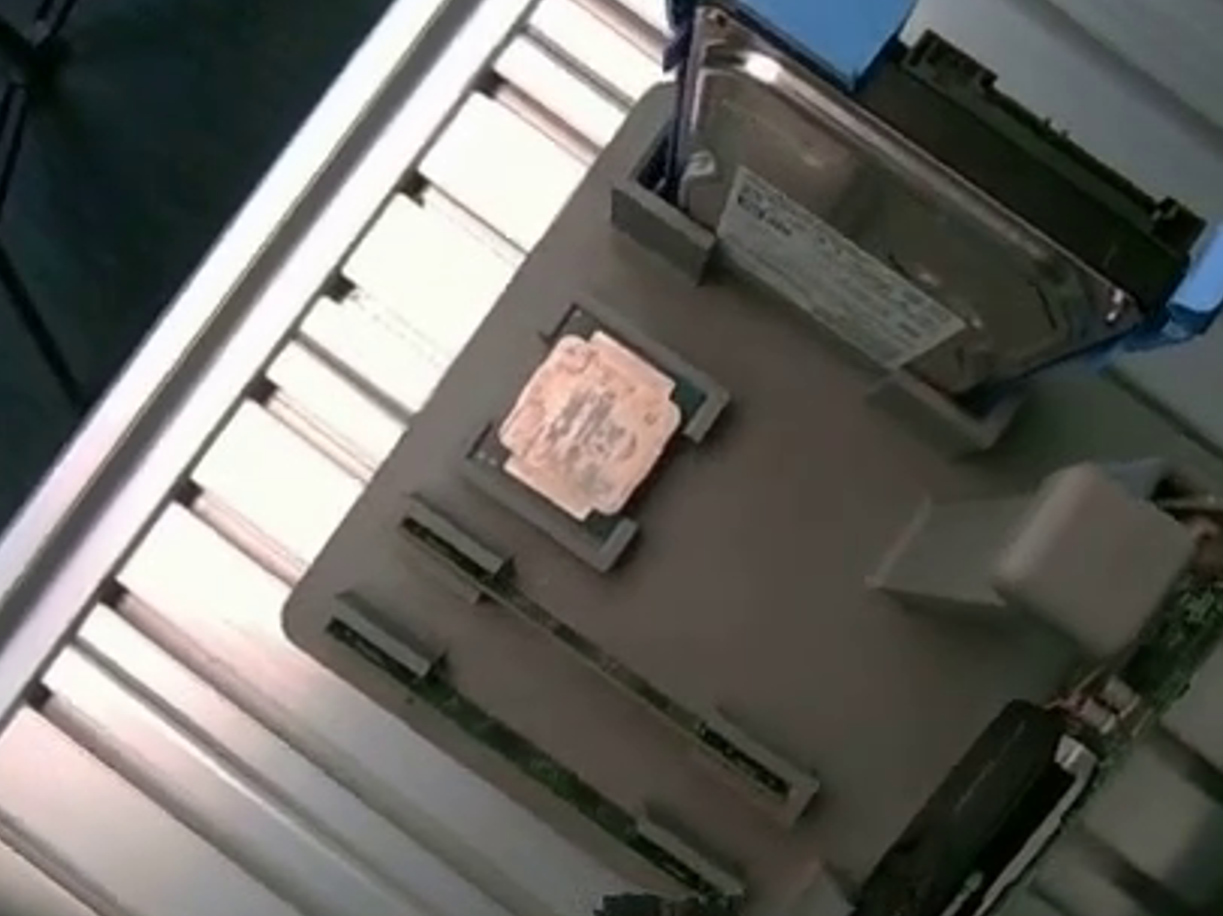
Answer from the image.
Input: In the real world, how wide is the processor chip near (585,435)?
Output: 44 mm
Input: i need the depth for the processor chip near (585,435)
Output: 346 mm
